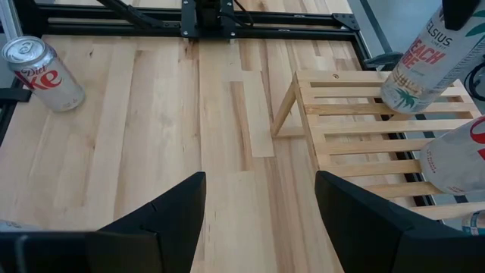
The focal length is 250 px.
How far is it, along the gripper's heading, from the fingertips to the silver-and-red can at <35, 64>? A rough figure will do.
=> Approx. 11 inches.
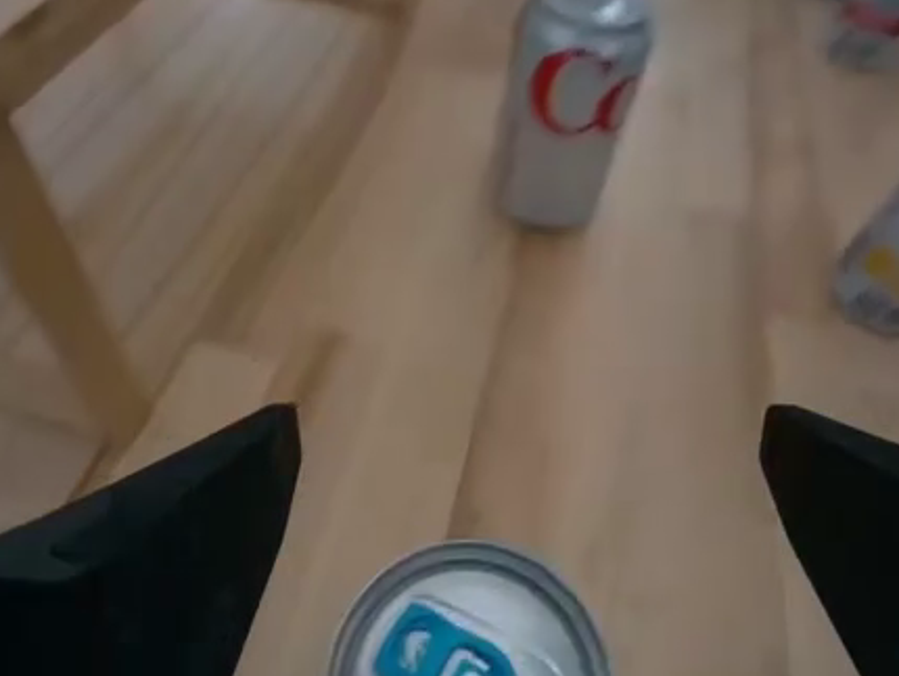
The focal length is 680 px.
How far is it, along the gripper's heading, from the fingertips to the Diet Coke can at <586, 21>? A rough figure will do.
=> Approx. 9 inches.
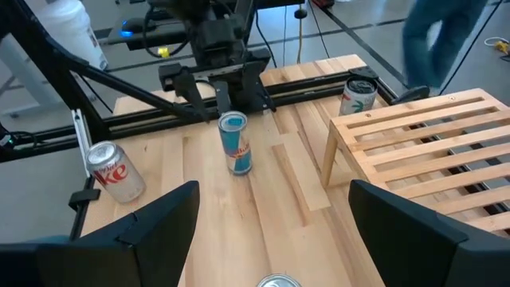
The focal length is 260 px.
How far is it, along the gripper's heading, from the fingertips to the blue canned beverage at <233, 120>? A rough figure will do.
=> Approx. 14 inches.
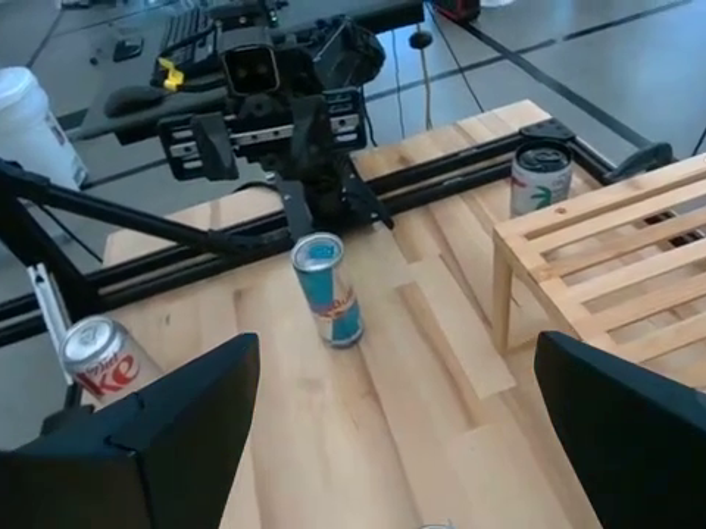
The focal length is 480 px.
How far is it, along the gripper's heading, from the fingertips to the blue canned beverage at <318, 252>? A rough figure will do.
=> Approx. 14 inches.
